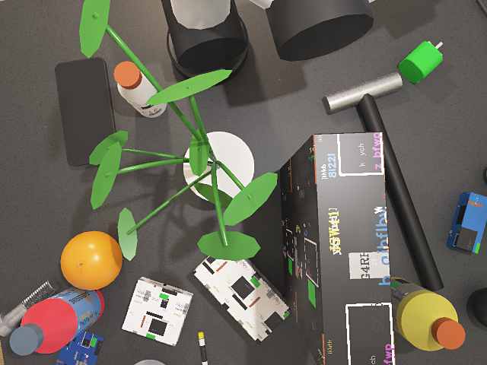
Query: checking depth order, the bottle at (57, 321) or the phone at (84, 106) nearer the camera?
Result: bottle
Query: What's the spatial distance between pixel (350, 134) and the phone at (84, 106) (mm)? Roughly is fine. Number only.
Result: 434
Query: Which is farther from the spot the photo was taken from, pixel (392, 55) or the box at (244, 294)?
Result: pixel (392, 55)
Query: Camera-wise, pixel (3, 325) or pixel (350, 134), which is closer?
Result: pixel (350, 134)
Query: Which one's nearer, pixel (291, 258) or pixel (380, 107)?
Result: pixel (291, 258)
